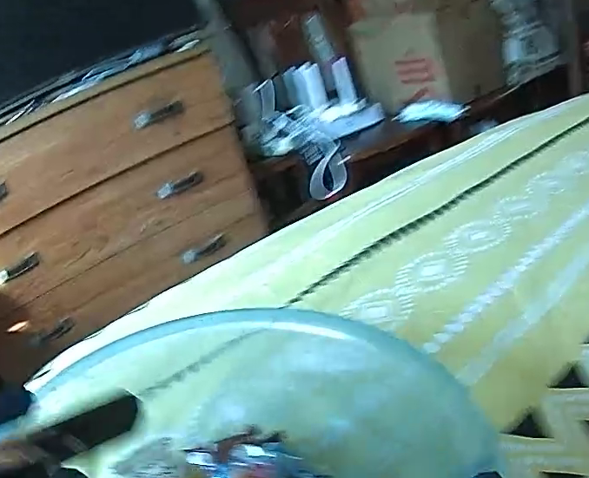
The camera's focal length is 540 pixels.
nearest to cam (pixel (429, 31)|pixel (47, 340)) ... Pixel (47, 340).
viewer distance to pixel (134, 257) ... 122 cm.
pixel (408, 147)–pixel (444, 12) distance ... 46 cm.
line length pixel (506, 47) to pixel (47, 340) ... 173 cm.
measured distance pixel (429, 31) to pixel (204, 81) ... 71 cm.
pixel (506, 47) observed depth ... 174 cm.
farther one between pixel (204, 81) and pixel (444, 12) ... Pixel (444, 12).
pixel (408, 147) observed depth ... 152 cm.
